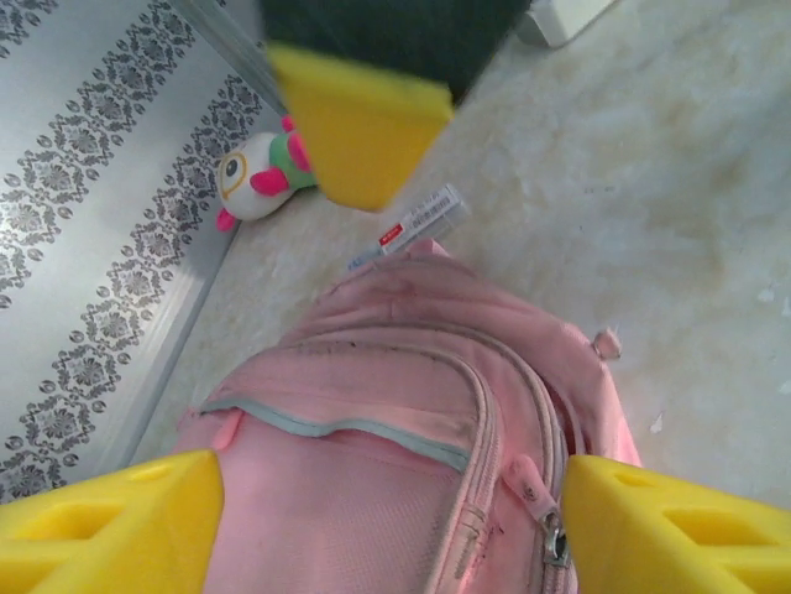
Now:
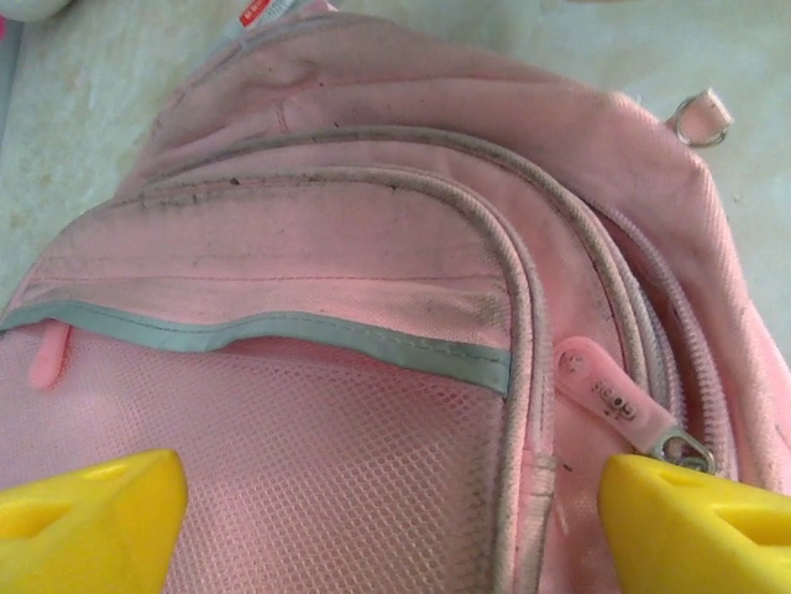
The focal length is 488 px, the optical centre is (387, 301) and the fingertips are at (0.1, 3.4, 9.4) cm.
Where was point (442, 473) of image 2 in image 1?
[424, 512]
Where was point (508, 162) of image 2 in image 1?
[504, 352]
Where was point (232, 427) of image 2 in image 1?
[321, 483]
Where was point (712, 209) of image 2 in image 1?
[607, 395]
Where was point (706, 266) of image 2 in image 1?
[596, 426]
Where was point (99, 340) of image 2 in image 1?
[259, 424]
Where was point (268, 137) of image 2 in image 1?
[379, 320]
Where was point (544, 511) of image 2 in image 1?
[469, 536]
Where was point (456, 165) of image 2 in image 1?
[477, 350]
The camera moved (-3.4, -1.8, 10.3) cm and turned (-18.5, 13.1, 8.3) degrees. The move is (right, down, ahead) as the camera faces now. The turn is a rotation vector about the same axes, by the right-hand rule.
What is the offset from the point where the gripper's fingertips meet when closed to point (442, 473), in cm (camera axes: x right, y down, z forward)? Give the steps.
Match in image 1: (424, 512)
Lens distortion: small
Without the rotation = (424, 512) rotated by (18.5, -13.1, -8.3) degrees = (330, 344)
Shift in y = 344 − 473 = -129 px
Pixels from centre = 344 − 301 = 43 px
Depth = (focal length × move down − pixels from centre × move ahead) / shift = (488 × (-1.8) − 43 × 10.3) / (-129) = (-878.4 − 442.9) / (-129) = -1321.3 / (-129) = 10.2 cm
Right of the camera = (x − centre x) × depth / focal length = (442 − 387) × 10.2 / 488 = 1.1 cm
Down from the camera = (y − centre y) × depth / focal length = (473 − 301) × 10.2 / 488 = 3.6 cm
Offset = (right, down, depth) − fingertips = (1.1, 3.6, 10.2) − (0.1, 3.4, 9.4) = (1.0, 0.2, 0.8) cm
Between the fingers? maybe
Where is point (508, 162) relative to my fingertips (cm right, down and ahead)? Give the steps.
Match in image 1: (504, 352)
Lens distortion: small
Without the rotation = (504, 352) rotated by (18.5, -13.1, -8.3) degrees = (386, 184)
Shift in x = 386 − 508 = -122 px
Pixels from centre = 386 − 387 = -1 px
Depth = (focal length × move right − pixels from centre × move ahead) / shift = (488 × (-3.4) − (-1) × 10.3) / (-122) = (-1659.2 − (-10.3)) / (-122) = -1648.9 / (-122) = 13.5 cm
Right of the camera = (x − centre x) × depth / focal length = (508 − 387) × 13.5 / 488 = 3.3 cm
Down from the camera = (y − centre y) × depth / focal length = (162 − 301) × 13.5 / 488 = -3.8 cm
Offset = (right, down, depth) − fingertips = (3.3, -3.8, 13.5) − (0.1, 3.4, 9.4) = (3.2, -7.2, 4.1) cm
Between the fingers? no
